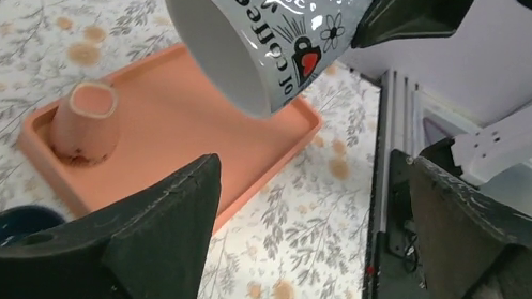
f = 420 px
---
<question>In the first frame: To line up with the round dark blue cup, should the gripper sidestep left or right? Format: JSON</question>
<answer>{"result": "left"}</answer>
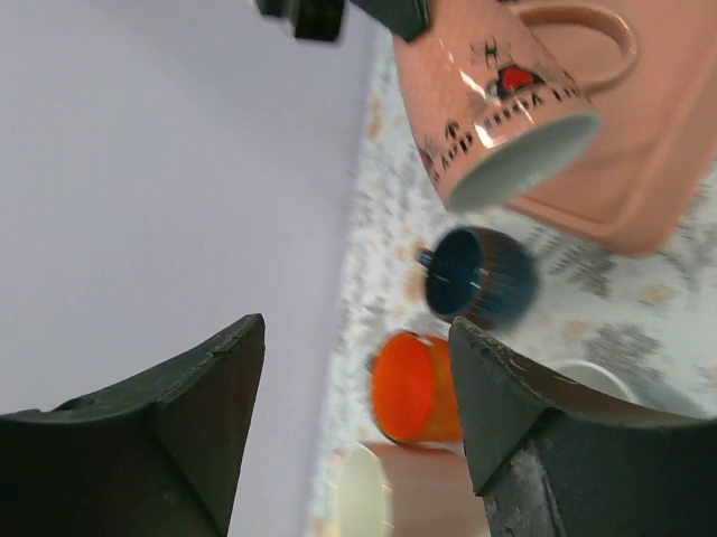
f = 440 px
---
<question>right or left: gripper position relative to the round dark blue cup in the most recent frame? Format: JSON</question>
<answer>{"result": "left"}</answer>
